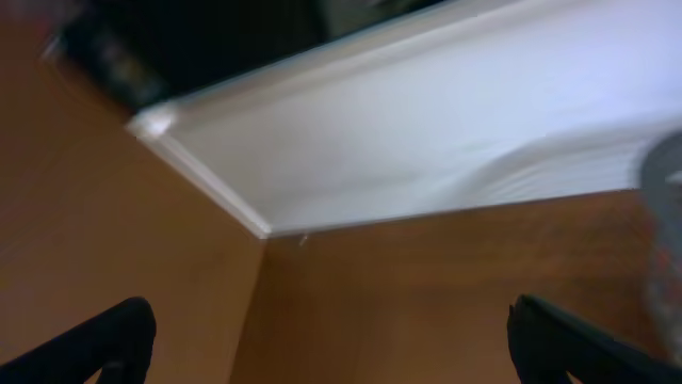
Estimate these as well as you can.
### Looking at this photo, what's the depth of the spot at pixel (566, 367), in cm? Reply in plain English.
In camera coordinates, the spot at pixel (566, 367) has a depth of 7.7 centimetres.

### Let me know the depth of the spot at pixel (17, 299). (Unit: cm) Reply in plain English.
From the lens, the spot at pixel (17, 299) is about 41.7 centimetres away.

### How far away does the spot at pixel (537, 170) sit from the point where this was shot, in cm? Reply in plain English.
The range from the camera to the spot at pixel (537, 170) is 58.0 centimetres.

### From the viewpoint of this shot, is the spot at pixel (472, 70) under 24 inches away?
Yes.

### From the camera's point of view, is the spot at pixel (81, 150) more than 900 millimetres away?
No.

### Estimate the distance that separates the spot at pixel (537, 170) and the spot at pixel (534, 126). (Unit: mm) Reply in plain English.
The distance from the spot at pixel (537, 170) to the spot at pixel (534, 126) is 104 millimetres.

